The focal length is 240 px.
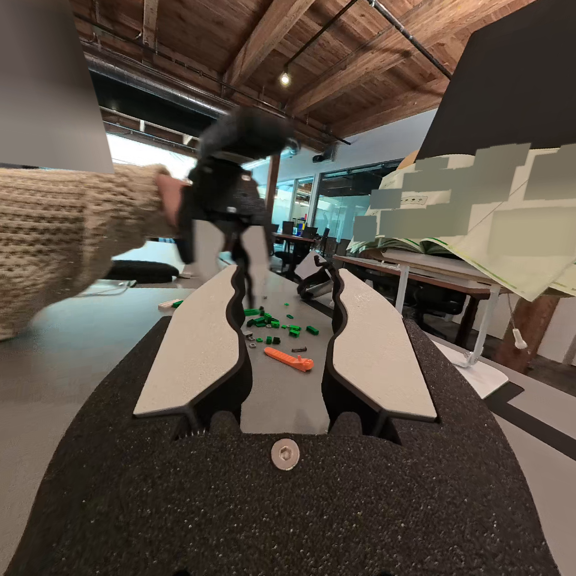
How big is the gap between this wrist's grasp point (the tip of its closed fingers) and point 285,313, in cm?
38.2

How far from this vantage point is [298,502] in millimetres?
43

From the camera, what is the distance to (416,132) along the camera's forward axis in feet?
12.959

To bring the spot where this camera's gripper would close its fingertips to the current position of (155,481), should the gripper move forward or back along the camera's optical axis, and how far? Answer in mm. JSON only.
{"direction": "back", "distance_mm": 98}

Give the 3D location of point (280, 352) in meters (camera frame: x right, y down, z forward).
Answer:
(-0.011, 0.090, 0.338)

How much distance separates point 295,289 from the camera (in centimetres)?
74.9

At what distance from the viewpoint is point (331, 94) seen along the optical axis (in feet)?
12.396

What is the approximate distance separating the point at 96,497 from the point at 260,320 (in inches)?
15.34

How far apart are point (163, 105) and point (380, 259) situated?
5297mm

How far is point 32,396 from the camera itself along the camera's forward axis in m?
0.207

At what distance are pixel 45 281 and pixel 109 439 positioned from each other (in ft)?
0.926

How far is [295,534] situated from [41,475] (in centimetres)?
20.5

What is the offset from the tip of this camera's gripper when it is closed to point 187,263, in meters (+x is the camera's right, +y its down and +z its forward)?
(-0.092, -0.013, 0.077)

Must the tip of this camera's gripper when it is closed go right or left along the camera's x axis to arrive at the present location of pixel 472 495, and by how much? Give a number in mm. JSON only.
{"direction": "right", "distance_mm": 36}

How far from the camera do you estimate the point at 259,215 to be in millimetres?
260

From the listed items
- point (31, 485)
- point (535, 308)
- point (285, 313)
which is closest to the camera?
point (31, 485)

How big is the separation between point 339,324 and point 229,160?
20.4 cm

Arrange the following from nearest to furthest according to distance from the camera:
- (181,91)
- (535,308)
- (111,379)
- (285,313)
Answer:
(111,379), (285,313), (535,308), (181,91)

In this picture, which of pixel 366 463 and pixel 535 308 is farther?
pixel 535 308

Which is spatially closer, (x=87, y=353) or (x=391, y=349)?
(x=391, y=349)

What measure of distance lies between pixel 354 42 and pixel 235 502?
4.623 metres

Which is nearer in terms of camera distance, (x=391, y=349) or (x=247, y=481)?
(x=247, y=481)

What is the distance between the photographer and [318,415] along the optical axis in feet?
0.785

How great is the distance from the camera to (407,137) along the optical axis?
4.081 metres

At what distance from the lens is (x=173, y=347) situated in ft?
0.255

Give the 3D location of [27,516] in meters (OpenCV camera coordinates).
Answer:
(-0.141, 0.124, 0.131)

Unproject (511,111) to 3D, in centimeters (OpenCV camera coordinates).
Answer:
(33.4, -26.4, 36.1)
